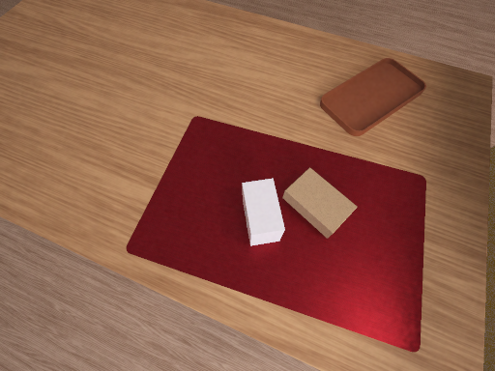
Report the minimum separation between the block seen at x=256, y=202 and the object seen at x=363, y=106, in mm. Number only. 207
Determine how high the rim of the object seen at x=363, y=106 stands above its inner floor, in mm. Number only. 11
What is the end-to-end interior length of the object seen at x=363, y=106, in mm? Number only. 209
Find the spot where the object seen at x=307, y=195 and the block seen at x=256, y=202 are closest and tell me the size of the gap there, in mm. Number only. 21
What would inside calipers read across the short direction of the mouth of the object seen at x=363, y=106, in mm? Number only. 107
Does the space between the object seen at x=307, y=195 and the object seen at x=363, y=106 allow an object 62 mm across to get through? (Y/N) Y.
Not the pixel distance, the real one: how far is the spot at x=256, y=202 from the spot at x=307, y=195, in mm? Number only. 94
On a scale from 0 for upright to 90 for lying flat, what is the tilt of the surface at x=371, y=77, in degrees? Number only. 89
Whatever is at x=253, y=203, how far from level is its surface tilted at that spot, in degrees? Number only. 0
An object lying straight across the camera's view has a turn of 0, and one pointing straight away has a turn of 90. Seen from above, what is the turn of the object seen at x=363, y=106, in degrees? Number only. 36
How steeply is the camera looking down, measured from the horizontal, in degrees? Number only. 65
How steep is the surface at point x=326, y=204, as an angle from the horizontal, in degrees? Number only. 0
